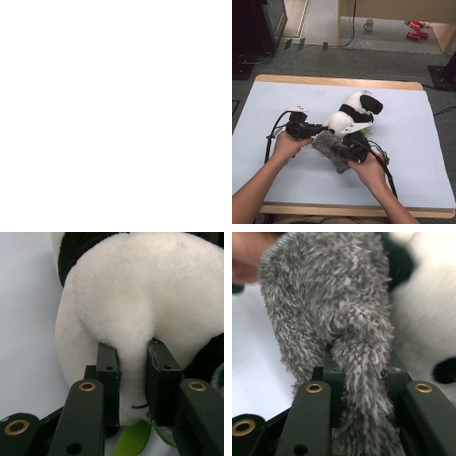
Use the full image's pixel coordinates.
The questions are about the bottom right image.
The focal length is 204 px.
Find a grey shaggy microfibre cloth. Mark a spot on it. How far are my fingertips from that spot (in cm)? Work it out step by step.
Where the fingertips would meet: at (355, 355), depth ≈ 11.2 cm
Grey shaggy microfibre cloth: at (329, 311), depth ≈ 8.7 cm
Ahead = object depth − fingertip depth = 8.7 − 11.2 = -2.5 cm
Right of the fingertips ≈ -1.3 cm
Down from the fingertips ≈ -2.1 cm
Total distance = √(ahead² + right² + down²) = √((-2.5)² + (-1.3)² + (-2.1)²) = 3.5 cm
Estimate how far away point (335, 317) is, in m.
0.086
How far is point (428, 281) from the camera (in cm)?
10.8
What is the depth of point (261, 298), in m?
0.261
